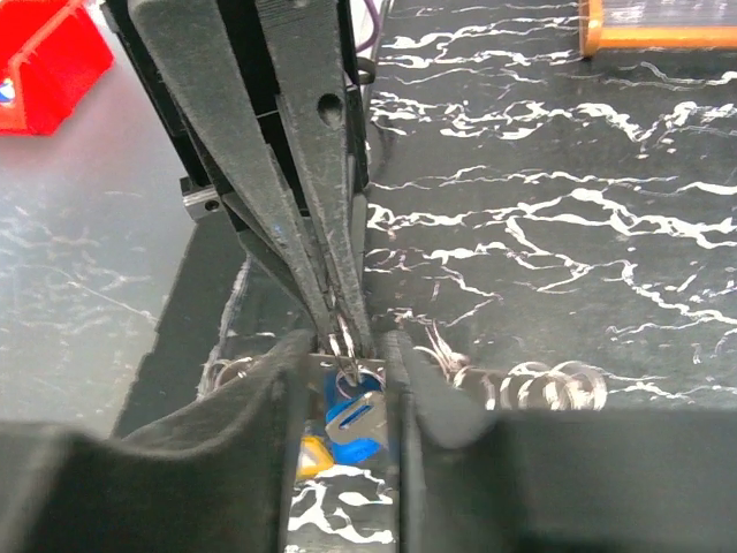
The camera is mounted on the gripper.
The spot at pixel [646, 145] appears at a camera distance of 40.4 cm.
Comparing the spot at pixel [55, 393] and the spot at pixel [489, 105], the smaller distance from the camera belongs to the spot at pixel [55, 393].
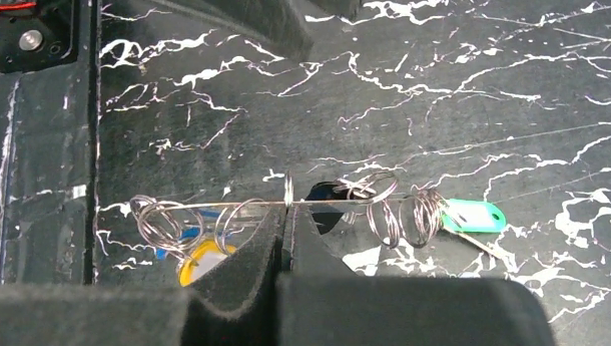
The spot at pixel [92, 343] appears at a camera distance of 3.1 cm.
Comparing the spot at pixel [96, 30] and the spot at pixel [309, 233], the smaller distance from the camera belongs to the spot at pixel [309, 233].
